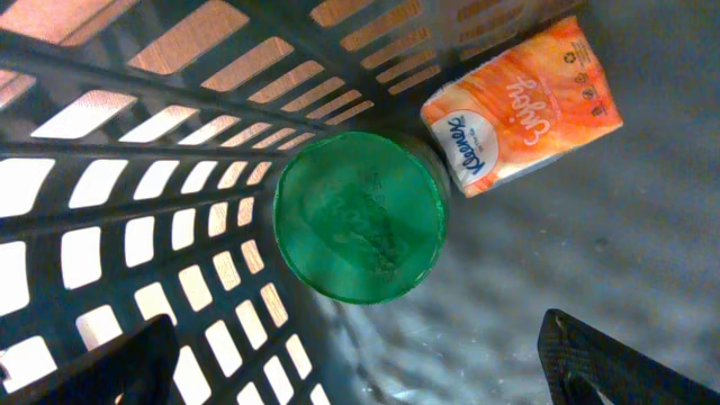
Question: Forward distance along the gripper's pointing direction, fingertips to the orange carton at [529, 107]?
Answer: 93 millimetres or so.

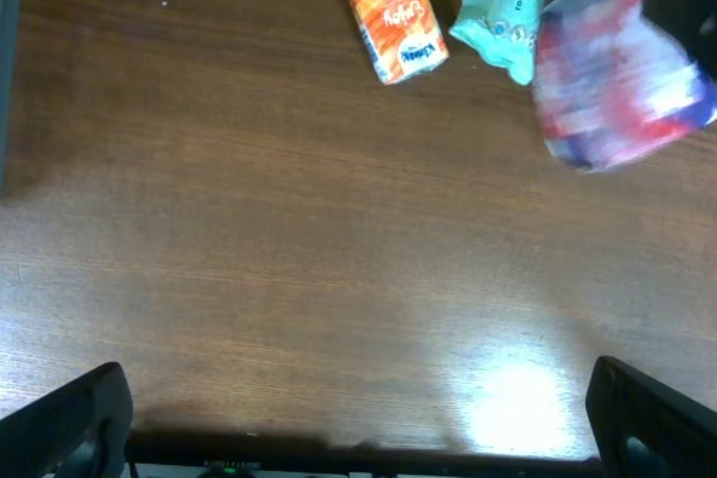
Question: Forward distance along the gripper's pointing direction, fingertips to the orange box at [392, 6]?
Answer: 306 millimetres or so.

